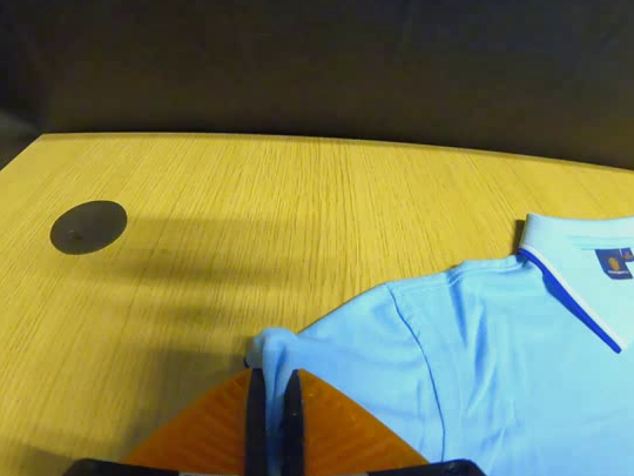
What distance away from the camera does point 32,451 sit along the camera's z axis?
0.109 meters

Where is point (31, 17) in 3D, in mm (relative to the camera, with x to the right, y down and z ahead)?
(-192, -169, 156)

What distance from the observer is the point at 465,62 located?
219mm

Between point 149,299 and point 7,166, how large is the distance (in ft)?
0.729

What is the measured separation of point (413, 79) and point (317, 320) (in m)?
0.193

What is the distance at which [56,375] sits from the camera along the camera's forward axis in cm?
14.0

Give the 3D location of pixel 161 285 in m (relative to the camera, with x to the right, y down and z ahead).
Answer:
(-0.084, 0.030, 0.190)

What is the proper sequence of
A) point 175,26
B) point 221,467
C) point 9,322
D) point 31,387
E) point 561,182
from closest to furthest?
point 221,467 < point 31,387 < point 9,322 < point 175,26 < point 561,182

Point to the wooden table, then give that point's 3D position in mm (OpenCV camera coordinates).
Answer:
(233, 226), at (-51, -8, 225)

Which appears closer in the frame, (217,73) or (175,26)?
(175,26)

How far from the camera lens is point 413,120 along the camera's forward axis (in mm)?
279

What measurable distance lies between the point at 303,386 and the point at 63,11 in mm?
281

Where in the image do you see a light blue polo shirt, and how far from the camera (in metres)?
(539,367), 0.165 metres

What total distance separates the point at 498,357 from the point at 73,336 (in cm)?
21.8

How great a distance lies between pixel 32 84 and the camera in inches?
8.37

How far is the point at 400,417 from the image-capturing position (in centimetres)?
14.7

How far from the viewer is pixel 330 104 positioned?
0.868 ft

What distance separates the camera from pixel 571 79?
8.65 inches

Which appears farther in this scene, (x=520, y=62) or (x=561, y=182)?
(x=561, y=182)
